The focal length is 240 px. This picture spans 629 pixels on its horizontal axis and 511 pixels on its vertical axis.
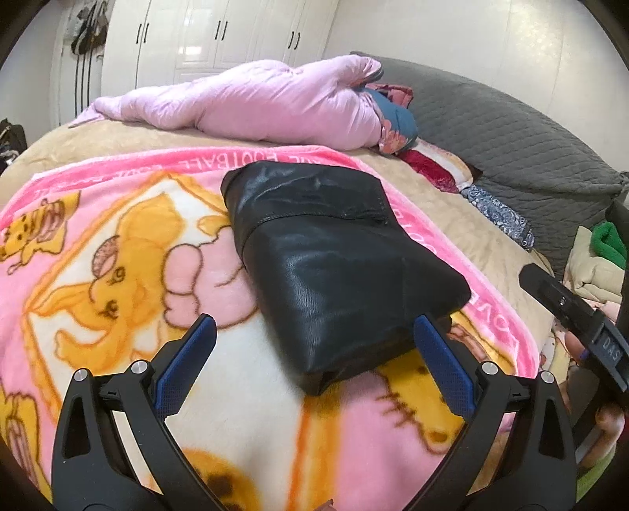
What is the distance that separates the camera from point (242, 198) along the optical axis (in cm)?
28.5

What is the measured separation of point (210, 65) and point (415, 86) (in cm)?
190.0

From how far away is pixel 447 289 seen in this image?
0.209m

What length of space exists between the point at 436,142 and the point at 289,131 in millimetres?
903

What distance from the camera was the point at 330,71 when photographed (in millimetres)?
653

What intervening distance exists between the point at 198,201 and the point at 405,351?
1.287 feet

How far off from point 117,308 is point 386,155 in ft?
3.566

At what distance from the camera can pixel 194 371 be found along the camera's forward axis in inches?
3.20

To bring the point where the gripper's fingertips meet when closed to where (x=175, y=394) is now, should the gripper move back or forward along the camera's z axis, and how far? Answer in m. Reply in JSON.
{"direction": "back", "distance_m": 0.067}

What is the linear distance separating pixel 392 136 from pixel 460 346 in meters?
1.021

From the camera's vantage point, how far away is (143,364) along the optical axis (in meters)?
0.063

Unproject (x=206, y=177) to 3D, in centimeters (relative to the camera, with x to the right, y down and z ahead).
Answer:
(-21.8, -15.0, 44.3)

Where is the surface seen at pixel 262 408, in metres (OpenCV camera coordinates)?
(-0.045, 0.137, 0.174)

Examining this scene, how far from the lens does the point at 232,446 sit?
0.456ft

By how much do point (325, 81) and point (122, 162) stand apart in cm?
64.7

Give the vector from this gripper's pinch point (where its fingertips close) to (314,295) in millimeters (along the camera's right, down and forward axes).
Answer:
(1, -1, 51)

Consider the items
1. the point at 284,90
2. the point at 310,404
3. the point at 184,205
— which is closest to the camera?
the point at 310,404

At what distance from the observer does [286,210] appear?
25.8 cm

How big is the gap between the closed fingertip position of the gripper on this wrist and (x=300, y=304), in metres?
0.049

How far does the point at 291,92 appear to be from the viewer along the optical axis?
24.33 inches

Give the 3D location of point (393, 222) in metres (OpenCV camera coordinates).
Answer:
(0.101, -0.036, 0.298)

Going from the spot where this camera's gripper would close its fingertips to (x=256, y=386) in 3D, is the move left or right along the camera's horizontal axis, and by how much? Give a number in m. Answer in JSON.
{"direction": "left", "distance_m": 0.052}

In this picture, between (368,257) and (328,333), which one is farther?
(368,257)

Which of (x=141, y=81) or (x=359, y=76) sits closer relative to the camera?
(x=359, y=76)

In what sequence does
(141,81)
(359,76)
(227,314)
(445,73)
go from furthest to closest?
(141,81), (445,73), (359,76), (227,314)

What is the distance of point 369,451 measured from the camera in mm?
154
